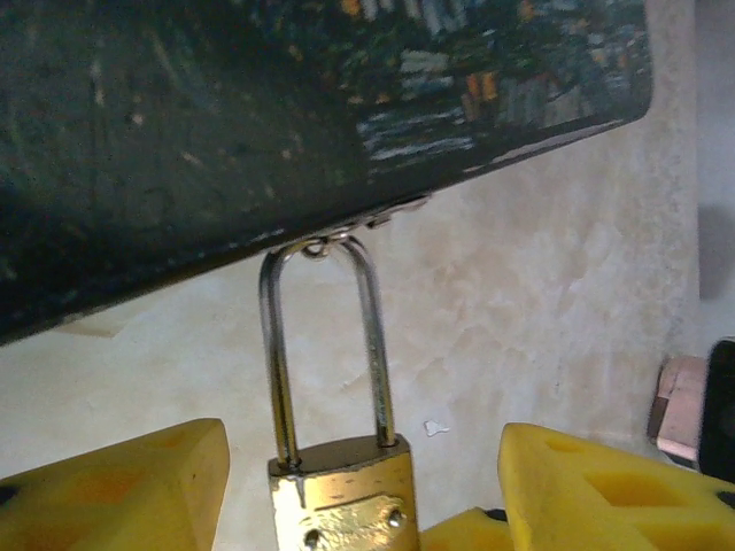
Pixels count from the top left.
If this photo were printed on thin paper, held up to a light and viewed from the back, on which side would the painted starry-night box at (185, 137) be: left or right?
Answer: right
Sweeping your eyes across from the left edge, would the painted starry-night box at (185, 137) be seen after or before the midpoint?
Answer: before
